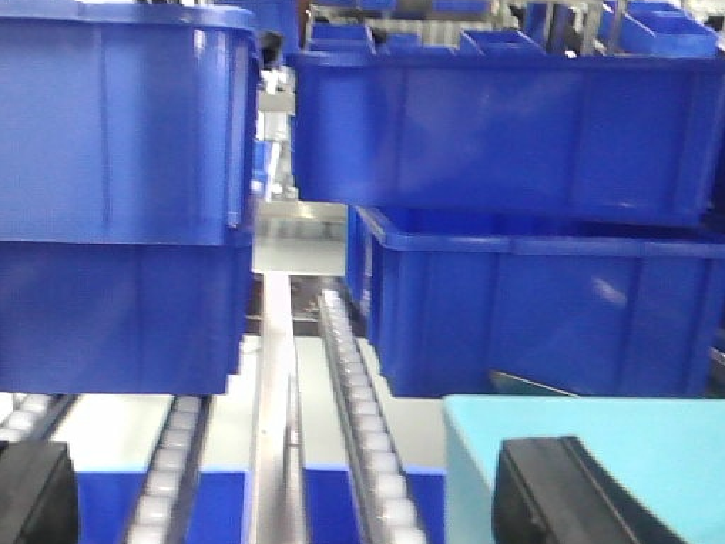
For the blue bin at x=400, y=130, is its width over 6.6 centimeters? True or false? True
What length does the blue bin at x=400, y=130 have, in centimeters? 44.3 centimeters
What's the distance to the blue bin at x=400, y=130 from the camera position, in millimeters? 765 millimeters
